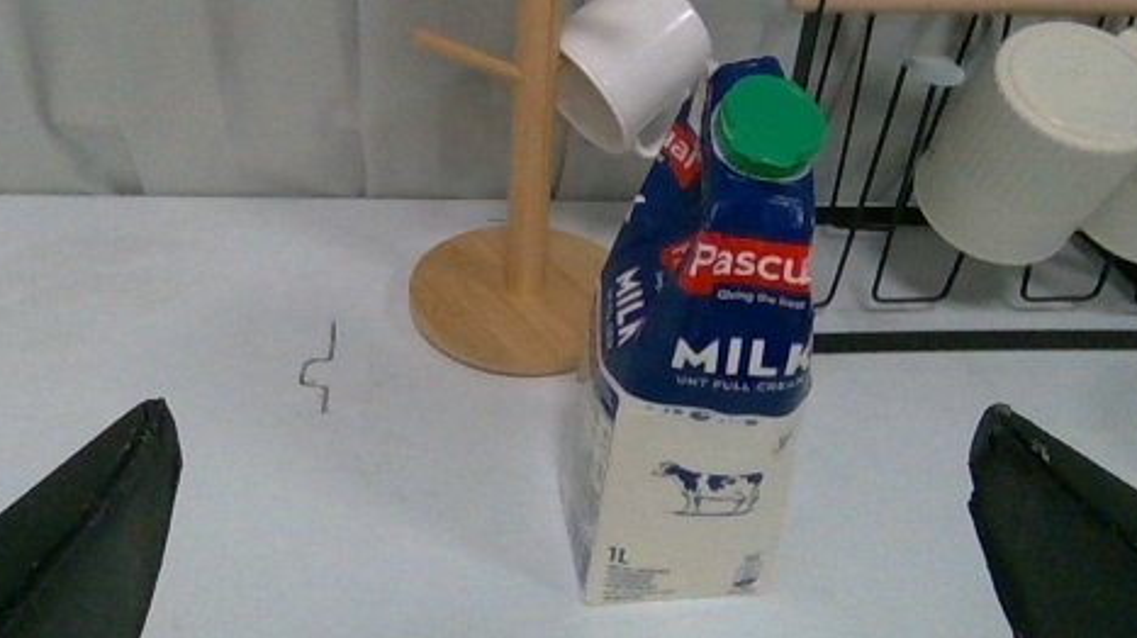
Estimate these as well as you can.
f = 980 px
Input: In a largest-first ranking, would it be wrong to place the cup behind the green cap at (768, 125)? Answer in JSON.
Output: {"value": "yes"}
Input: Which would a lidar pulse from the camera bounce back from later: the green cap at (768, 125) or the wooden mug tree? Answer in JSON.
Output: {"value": "the wooden mug tree"}
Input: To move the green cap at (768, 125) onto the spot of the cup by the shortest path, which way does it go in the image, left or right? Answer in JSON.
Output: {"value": "right"}
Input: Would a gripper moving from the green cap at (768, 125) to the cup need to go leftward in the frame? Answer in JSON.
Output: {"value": "no"}
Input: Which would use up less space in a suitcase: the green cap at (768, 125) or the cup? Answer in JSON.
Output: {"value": "the green cap"}
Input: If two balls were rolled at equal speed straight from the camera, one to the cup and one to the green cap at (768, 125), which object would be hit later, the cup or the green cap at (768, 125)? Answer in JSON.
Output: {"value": "the cup"}
